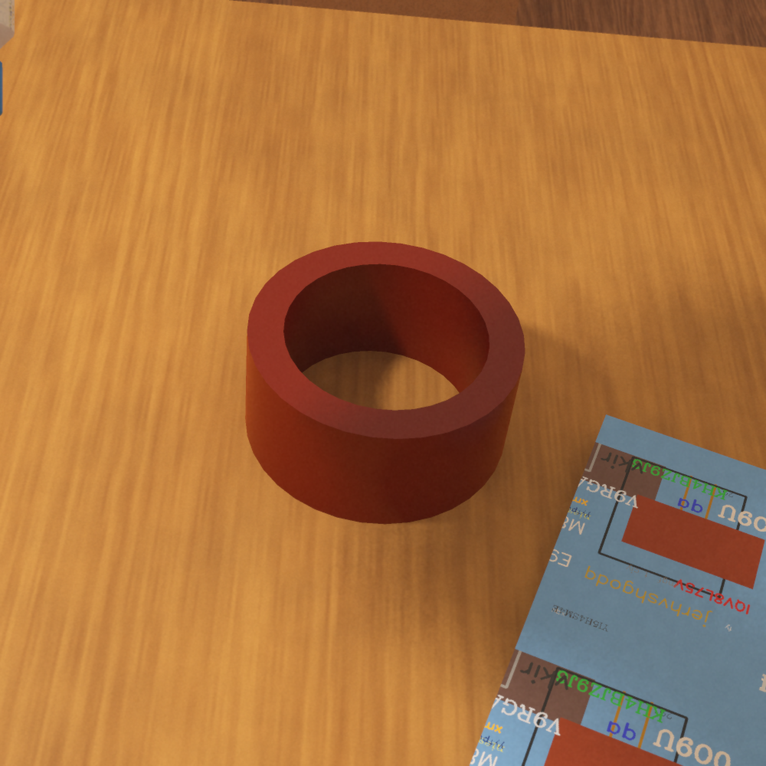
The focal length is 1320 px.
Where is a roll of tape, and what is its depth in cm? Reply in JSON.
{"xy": [369, 443], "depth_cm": 45.3}
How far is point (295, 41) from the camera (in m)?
0.70
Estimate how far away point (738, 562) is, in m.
0.47
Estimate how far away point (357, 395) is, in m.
0.53
